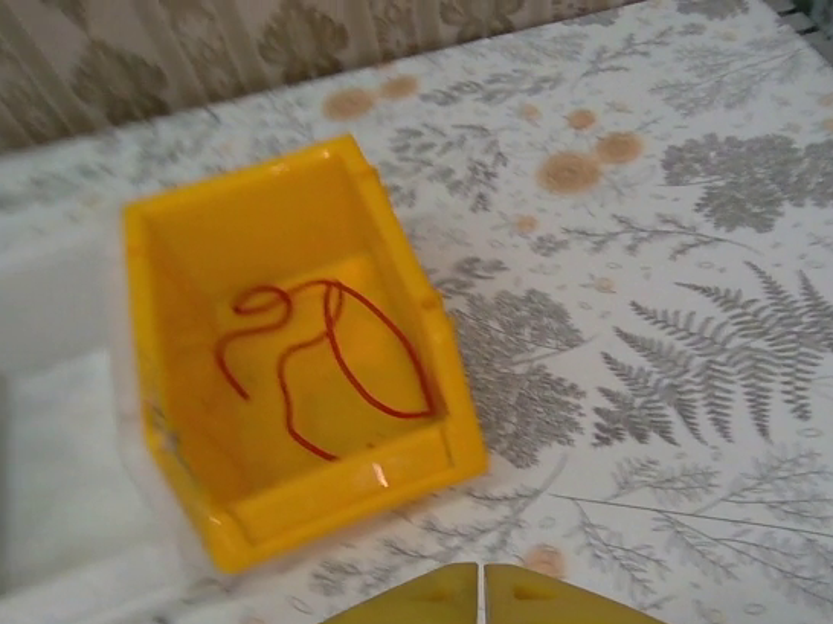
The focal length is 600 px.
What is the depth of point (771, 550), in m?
0.256
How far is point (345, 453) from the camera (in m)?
0.292
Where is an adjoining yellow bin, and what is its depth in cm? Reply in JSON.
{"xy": [305, 395], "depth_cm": 31.1}
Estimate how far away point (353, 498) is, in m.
0.247
